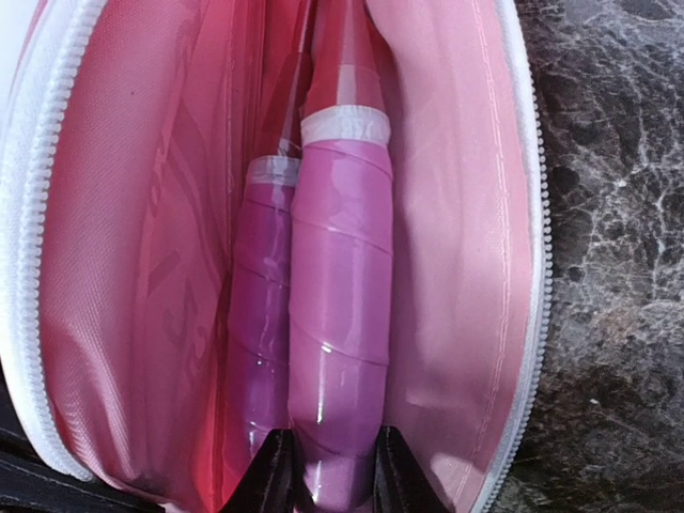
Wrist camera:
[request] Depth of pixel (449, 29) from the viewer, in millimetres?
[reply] 73 mm
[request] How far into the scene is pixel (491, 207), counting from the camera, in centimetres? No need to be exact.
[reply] 7 cm
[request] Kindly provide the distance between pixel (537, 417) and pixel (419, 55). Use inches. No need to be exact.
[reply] 4 in
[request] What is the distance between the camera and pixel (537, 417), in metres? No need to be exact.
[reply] 0.07 m
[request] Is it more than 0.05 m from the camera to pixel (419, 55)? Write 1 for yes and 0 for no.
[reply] 1
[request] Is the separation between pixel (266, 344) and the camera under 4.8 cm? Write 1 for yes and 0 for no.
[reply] 0
